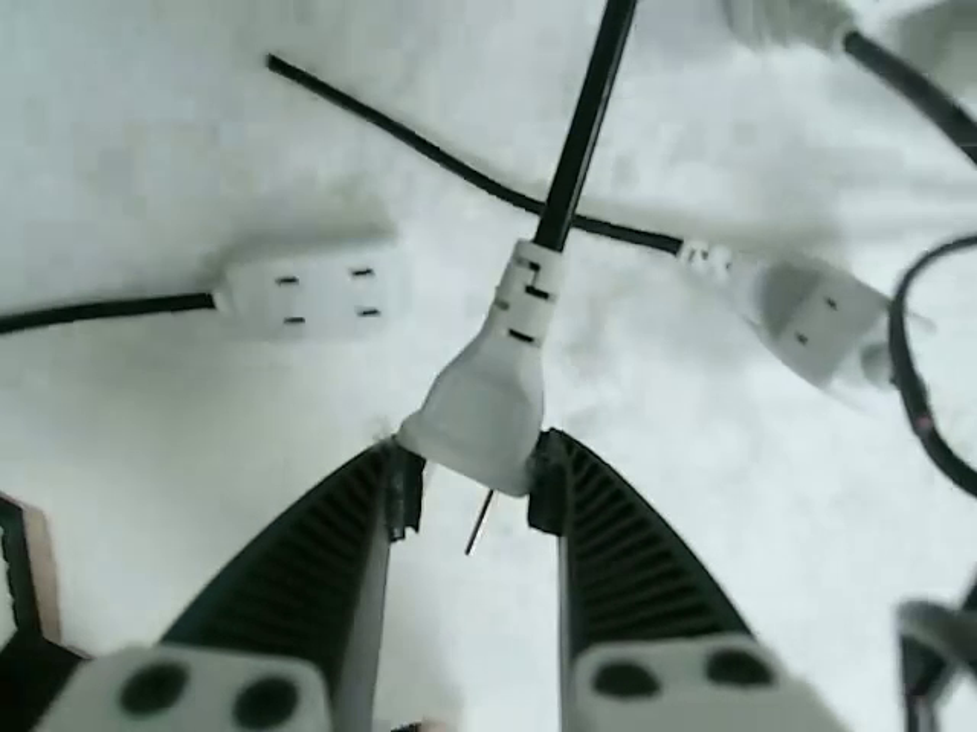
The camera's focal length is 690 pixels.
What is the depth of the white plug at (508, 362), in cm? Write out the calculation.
Physical span ≈ 4.4 cm
Opposite edges: (458, 472), (559, 253)
Span in pixels = √((559 - 458)² + (472 - 253)²) = 241 px
Depth = focal length · physical span / span in pixels = 690 · 4.4 / 241 = 12.6 cm
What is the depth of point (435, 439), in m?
0.124
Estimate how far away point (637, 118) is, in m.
0.194
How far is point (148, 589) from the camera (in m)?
0.253
